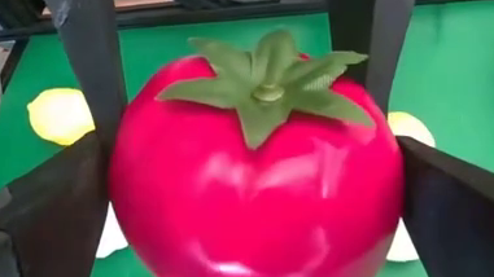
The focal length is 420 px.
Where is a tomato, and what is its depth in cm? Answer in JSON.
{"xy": [258, 225], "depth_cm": 7.9}
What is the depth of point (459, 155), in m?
0.298
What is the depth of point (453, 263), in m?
0.084
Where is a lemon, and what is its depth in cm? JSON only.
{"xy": [58, 109], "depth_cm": 34.2}
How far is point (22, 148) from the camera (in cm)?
37.9
